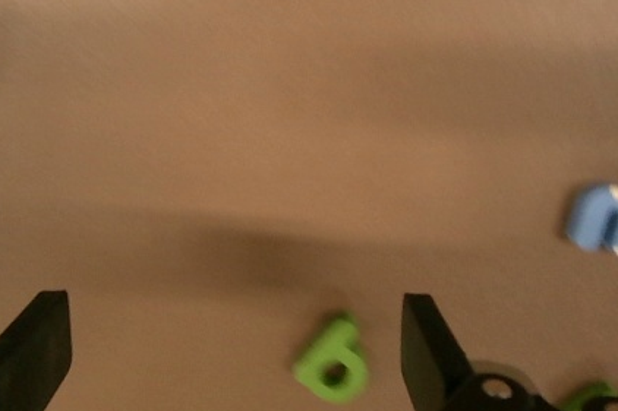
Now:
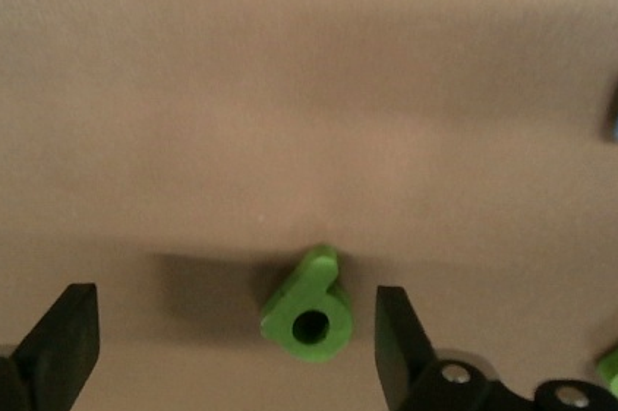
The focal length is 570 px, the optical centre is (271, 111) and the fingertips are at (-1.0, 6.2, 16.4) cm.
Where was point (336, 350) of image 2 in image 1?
[356, 394]
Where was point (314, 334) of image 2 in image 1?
[337, 381]
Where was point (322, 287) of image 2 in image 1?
[343, 343]
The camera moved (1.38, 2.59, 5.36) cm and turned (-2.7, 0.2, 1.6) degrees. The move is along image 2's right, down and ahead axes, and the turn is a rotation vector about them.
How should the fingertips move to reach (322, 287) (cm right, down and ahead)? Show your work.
In image 1: (343, 343)
Lens distortion: small
With the camera's turn undone = (343, 343) rotated by (2.7, -0.2, -1.6) degrees = (346, 310)
Shift in x = 346 - 322 = 24 px
Pixels from centre = 346 - 271 = 75 px
Depth = (focal length · move right - pixels from centre · move ahead) / shift = (570 · 1.38 - 75 · 5.36) / 24 = (786.6 - 402) / 24 = 384.6 / 24 = 16.0 cm
Right of the camera = (x - centre x) · depth / focal length = (322 - 271) · 16.0 / 570 = 1.4 cm
Down from the camera = (y - centre y) · depth / focal length = (287 - 111) · 16.0 / 570 = 4.9 cm
Offset = (right, down, depth) - fingertips = (1.4, 4.9, 16.0) - (-1.0, 6.2, 16.4) = (2.4, -1.3, -0.4) cm
Is that point where the fingertips would close? maybe
